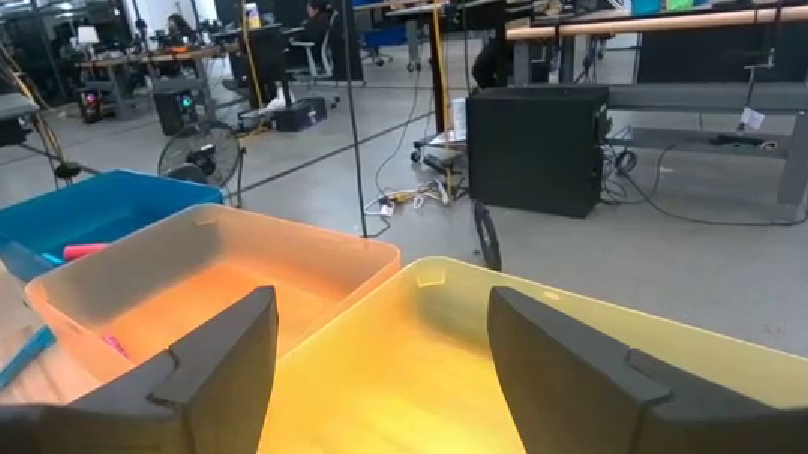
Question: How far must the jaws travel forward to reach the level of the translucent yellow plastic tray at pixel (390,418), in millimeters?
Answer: Approx. 141 millimeters.

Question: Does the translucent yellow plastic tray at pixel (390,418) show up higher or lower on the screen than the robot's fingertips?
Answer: The translucent yellow plastic tray at pixel (390,418) is lower in the photo.

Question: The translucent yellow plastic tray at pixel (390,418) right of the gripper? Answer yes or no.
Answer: yes

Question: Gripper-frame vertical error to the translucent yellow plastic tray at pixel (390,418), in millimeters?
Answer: You need 160 millimeters down.

